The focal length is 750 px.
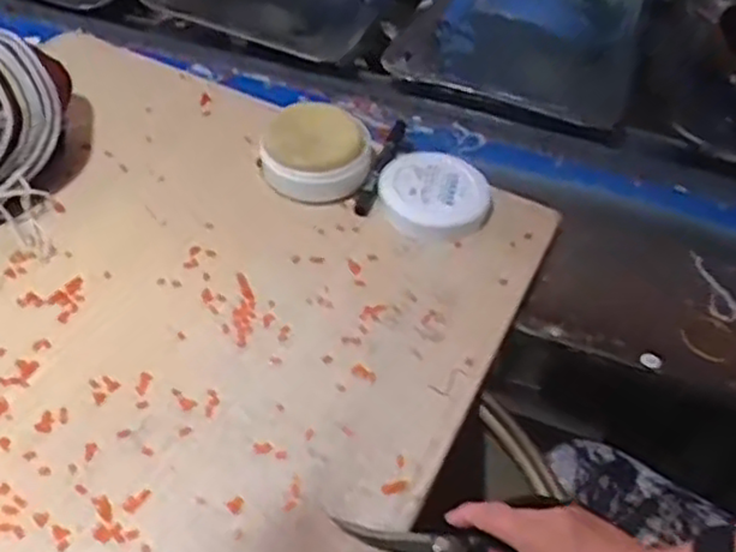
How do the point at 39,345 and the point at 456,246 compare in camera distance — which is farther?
the point at 456,246

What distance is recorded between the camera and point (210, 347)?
59.4cm

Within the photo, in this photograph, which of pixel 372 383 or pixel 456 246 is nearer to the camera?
pixel 372 383

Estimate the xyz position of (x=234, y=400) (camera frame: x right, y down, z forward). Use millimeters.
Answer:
(-100, 93, 562)

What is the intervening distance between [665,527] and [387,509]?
238 millimetres

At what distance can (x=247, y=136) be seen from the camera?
2.542ft

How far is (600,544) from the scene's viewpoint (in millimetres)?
464

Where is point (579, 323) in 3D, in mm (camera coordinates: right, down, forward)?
(183, 41, 648)

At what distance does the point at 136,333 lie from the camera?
59.1cm

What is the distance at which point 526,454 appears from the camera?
1.909 feet

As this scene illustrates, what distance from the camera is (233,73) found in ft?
3.030

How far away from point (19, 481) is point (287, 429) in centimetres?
18.2

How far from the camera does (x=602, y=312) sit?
65.0 cm

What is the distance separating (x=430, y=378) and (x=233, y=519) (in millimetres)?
185

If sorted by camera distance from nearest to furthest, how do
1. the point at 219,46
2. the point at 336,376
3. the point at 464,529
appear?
the point at 464,529
the point at 336,376
the point at 219,46

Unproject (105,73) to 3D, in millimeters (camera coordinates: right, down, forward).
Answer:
(-285, -219, 811)

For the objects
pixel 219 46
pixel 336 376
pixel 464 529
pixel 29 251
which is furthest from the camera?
pixel 219 46

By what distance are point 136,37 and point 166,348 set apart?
0.520m

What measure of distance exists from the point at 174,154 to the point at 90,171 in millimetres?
81

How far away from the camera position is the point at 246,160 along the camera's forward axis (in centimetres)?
74.9

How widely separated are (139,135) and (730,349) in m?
0.600

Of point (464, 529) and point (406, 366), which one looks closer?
point (464, 529)

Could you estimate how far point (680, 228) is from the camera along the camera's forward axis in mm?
773
